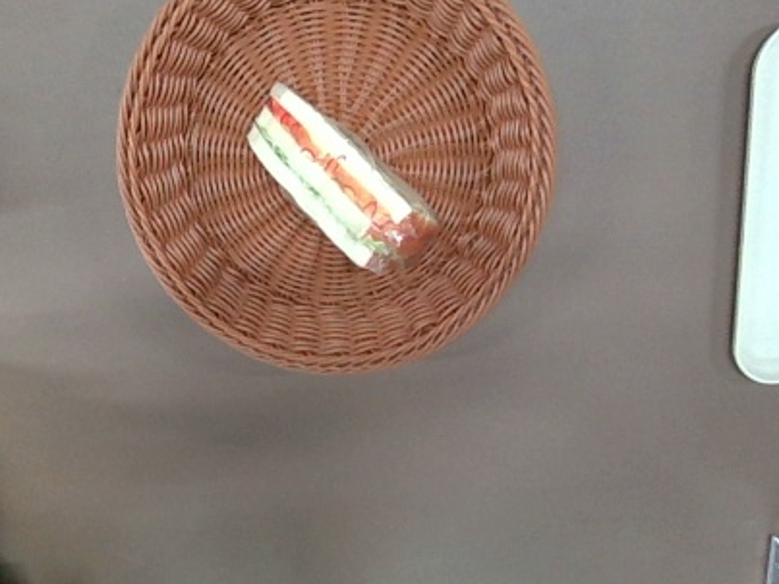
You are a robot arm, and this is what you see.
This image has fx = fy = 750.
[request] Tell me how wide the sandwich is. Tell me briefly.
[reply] Looks like 5.2 cm.
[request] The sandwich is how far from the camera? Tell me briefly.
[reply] Close to 45.9 cm.
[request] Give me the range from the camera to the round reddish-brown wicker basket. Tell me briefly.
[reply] Roughly 55.4 cm from the viewpoint.
